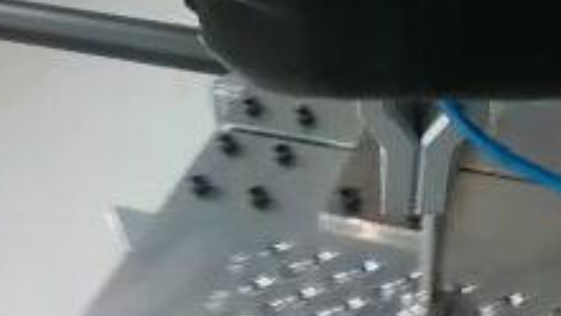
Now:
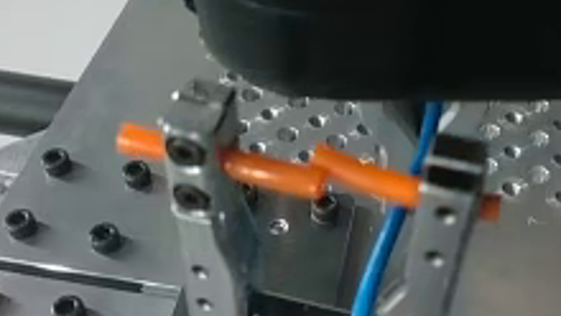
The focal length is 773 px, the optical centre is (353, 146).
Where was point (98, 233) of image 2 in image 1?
[299, 112]
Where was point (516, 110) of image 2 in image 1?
out of view
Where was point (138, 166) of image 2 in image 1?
hidden
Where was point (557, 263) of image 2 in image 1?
out of view
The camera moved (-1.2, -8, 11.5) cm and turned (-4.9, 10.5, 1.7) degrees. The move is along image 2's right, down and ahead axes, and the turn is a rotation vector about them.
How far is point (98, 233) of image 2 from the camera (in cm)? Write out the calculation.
In image 1: (299, 112)
Lens distortion: small
Without the rotation = (299, 112) rotated by (4.9, -10.5, -1.7) degrees = (150, 47)
Shift in y = 47 - 233 = -186 px
Pixels from centre = 47 - 146 = -99 px
Depth = (focal length * move down - pixels from centre * move ahead) / shift = (773 * (-8) - (-99) * 11.5) / (-186) = (-6184 - (-1138.5)) / (-186) = -5045.5 / (-186) = 27.1 cm
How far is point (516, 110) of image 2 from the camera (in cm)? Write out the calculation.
In image 1: out of view, so can't triangulate
Depth: about 32.8 cm
